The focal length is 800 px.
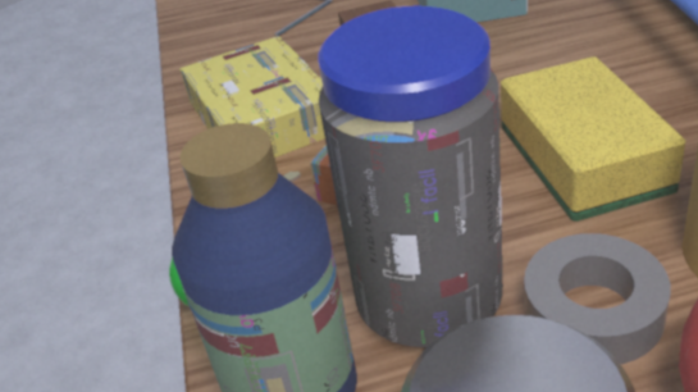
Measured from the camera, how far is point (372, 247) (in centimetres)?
31.4

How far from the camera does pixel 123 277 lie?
1640mm

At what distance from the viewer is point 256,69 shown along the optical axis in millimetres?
505

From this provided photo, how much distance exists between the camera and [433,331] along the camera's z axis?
0.33 m

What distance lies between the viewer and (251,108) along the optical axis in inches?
18.49

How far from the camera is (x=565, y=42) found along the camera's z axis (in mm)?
536

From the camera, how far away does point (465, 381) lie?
0.947 ft

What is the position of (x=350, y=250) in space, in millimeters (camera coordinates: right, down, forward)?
(1, 22, 331)

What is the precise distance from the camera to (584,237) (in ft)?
1.18

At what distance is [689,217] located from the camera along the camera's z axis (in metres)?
0.35
